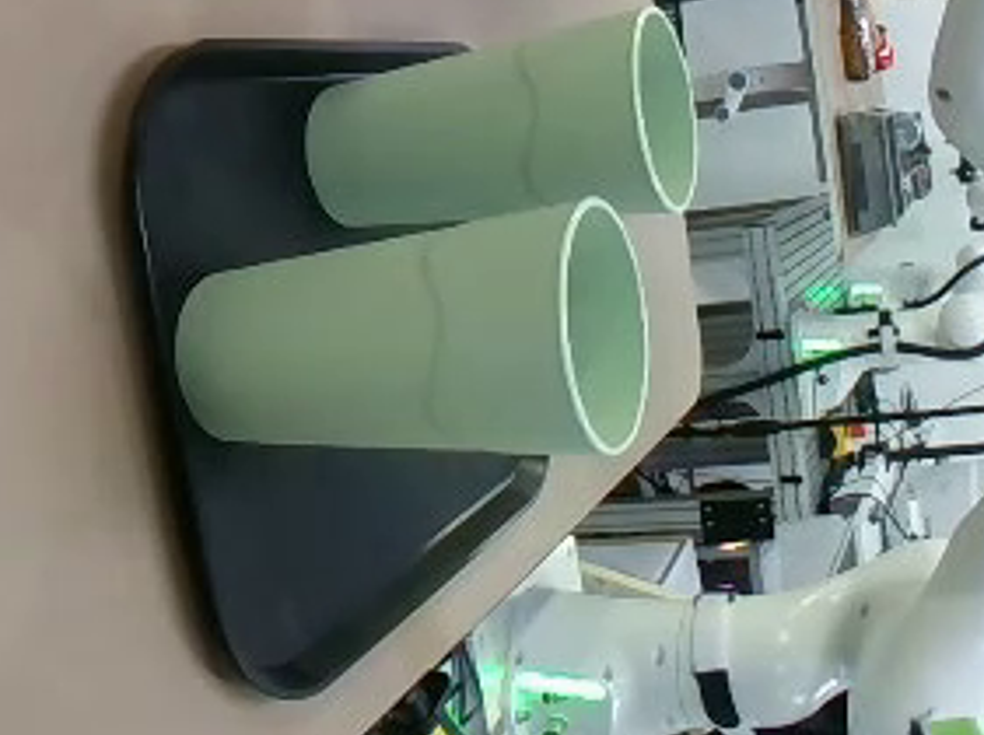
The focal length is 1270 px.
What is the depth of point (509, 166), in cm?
49.4
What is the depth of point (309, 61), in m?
0.537
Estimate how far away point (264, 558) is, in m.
0.503
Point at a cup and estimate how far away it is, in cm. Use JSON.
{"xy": [576, 113], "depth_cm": 47.9}
